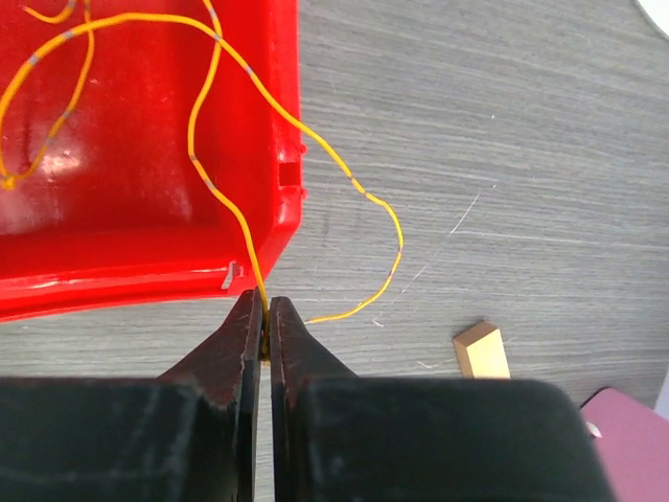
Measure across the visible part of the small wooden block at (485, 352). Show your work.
Physical size: about 2.8 cm
Edge pixels: (458, 359), (503, 348)
Apparent size = sqrt((503 - 458)^2 + (359 - 348)^2) = 46 px
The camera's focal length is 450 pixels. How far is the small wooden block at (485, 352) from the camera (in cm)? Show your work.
Depth = focal length * physical size / apparent size = 450 * 2.8 / 46 = 27.4 cm
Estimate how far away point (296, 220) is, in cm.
14.6
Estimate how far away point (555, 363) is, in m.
0.318
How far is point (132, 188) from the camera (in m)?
0.201
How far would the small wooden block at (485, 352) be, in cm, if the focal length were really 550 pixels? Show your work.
Depth = focal length * physical size / apparent size = 550 * 2.8 / 46 = 33.5 cm
